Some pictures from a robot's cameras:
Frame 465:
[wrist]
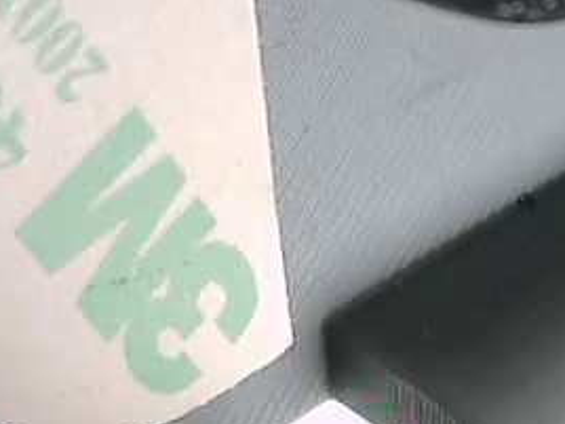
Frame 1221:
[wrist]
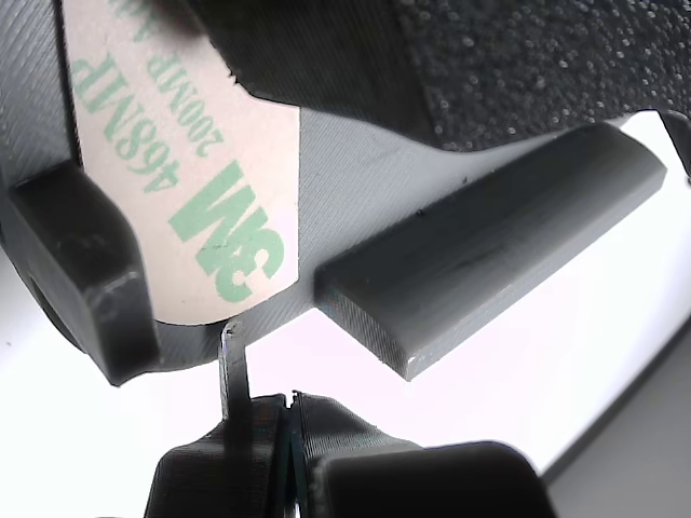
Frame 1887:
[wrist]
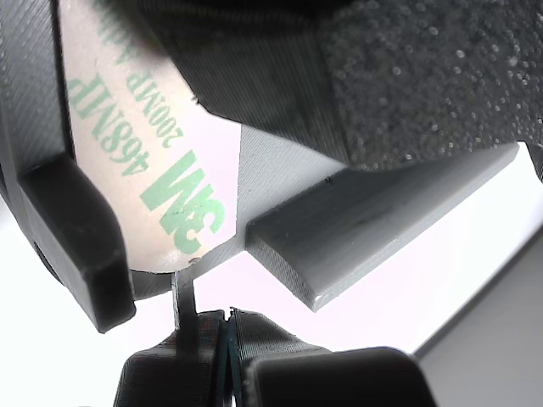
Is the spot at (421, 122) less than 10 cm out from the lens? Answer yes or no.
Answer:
Yes.
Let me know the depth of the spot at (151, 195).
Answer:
9.4 cm.
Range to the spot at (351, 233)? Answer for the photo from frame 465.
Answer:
11.7 cm.
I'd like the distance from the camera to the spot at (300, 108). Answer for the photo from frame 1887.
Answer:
6.0 cm.
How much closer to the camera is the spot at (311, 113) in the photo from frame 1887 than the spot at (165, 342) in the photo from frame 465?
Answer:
4.6 cm.
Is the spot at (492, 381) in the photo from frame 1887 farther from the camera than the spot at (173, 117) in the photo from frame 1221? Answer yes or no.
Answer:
Yes.
